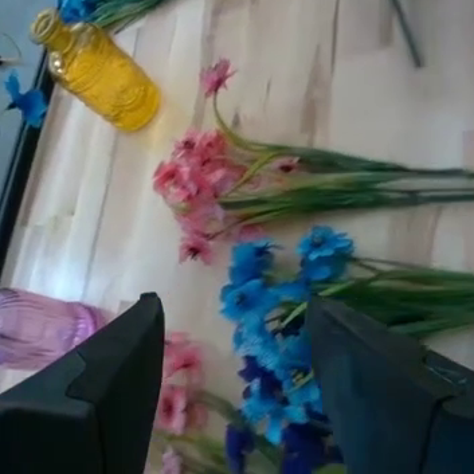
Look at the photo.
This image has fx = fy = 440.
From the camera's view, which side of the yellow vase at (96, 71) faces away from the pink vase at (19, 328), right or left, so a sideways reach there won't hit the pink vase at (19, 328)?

Right.

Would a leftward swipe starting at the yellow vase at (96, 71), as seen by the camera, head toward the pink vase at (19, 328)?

Yes.

